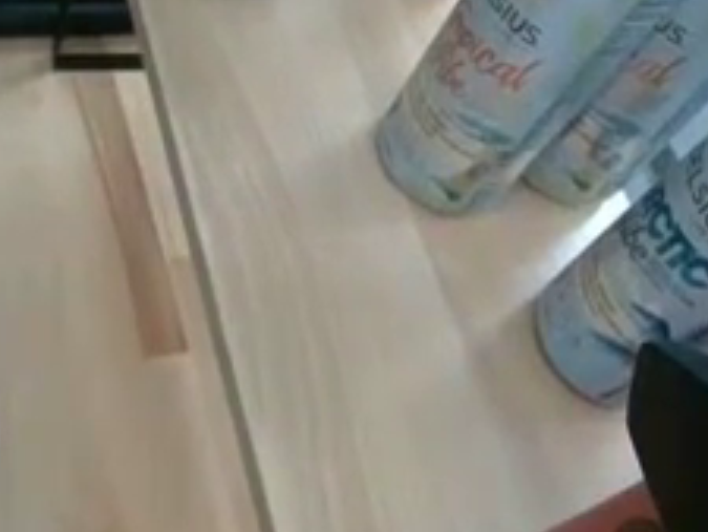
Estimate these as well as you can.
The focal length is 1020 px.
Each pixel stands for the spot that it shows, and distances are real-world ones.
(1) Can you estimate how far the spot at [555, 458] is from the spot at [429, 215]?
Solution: 4.0 inches
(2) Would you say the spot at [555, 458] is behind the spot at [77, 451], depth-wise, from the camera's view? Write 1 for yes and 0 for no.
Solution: 0
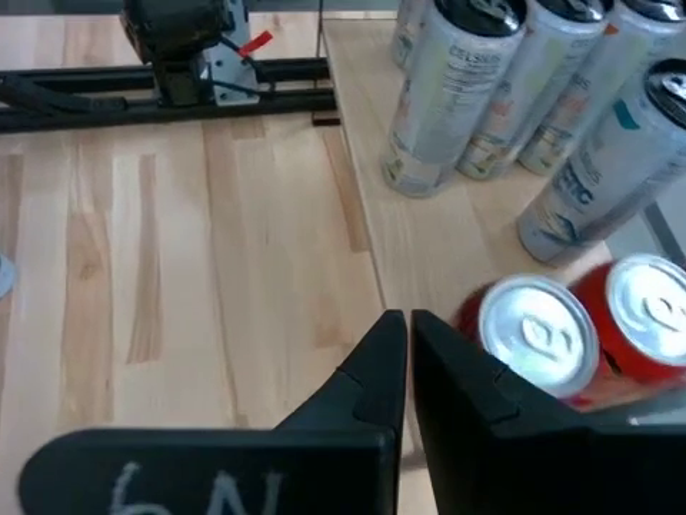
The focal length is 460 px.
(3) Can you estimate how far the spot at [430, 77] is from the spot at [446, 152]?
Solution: 2.5 inches
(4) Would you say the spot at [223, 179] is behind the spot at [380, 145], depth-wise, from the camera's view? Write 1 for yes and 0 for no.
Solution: 1
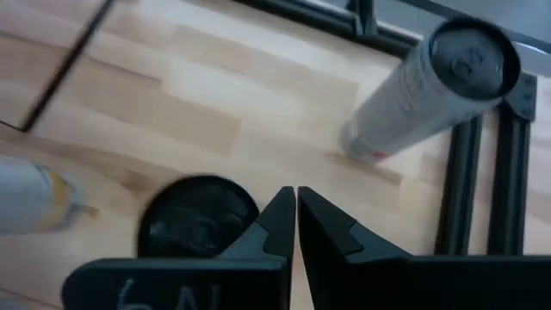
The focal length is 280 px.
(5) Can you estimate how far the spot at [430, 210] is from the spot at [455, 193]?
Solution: 1.2 inches
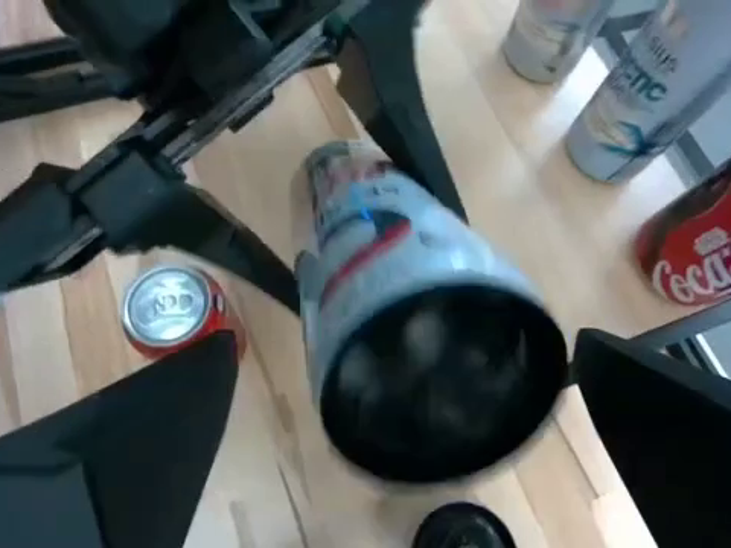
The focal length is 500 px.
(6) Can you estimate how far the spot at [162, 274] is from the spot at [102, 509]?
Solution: 10.5 inches
